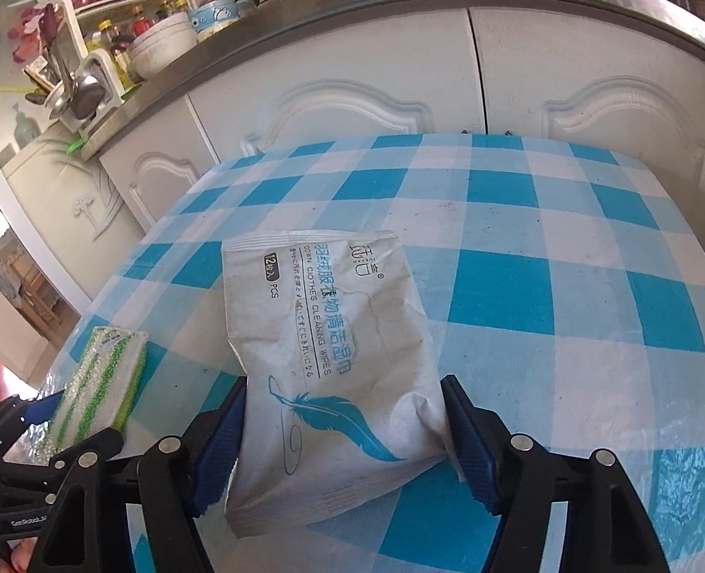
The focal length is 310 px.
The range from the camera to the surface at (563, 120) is 0.255 m.
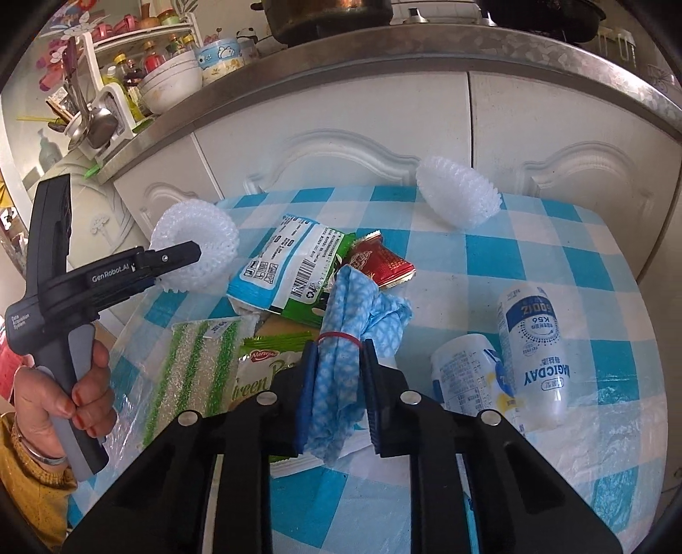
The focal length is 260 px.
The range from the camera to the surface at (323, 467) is 0.129 m.
